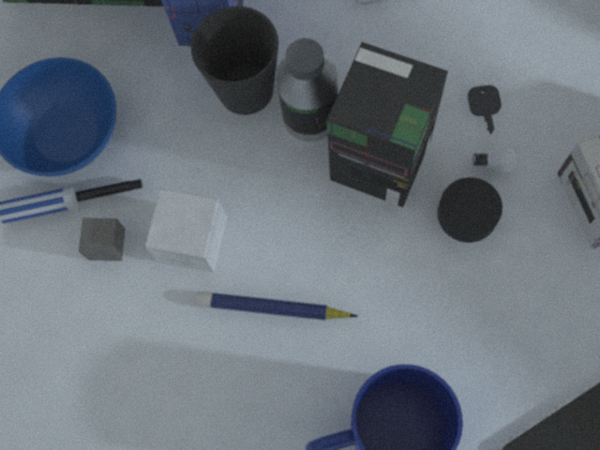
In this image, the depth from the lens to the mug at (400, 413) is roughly 65.4 centimeters.
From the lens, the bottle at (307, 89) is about 64.8 centimeters away.
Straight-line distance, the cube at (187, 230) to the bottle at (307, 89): 14.8 centimeters.
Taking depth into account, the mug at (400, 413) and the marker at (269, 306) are 13.6 centimeters apart.
